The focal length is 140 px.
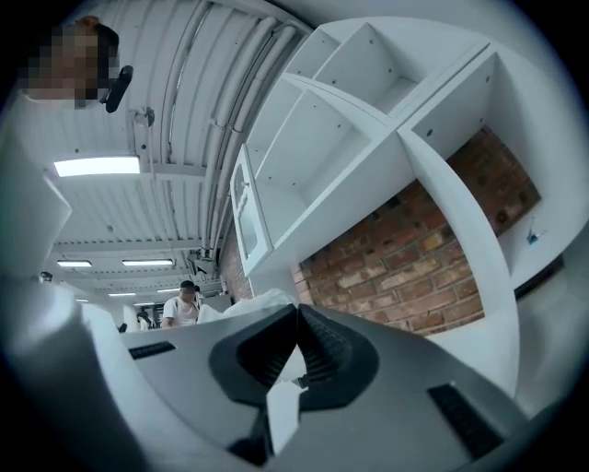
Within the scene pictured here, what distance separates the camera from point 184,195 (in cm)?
168.4

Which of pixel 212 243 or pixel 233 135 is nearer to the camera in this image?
pixel 233 135

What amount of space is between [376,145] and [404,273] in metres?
0.40

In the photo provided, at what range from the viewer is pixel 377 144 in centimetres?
17.2

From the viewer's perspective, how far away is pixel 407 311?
35.5 centimetres

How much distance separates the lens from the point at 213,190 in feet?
5.56

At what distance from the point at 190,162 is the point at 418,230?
7.073 feet

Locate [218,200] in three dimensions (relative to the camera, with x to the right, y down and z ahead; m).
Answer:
(-1.021, -0.464, 1.617)

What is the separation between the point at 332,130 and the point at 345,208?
33.1 centimetres

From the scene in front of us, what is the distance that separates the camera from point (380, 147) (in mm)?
177

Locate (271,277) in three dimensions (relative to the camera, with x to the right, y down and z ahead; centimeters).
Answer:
(-13.0, 20.3, 65.5)

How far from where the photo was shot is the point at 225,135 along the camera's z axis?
1.13m

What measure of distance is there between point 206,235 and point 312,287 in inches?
87.70

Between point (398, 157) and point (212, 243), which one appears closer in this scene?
point (398, 157)

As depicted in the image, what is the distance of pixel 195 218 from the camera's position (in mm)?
2142

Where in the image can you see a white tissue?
(241, 304)

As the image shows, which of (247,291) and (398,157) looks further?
(247,291)

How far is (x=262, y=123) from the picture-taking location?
565 mm
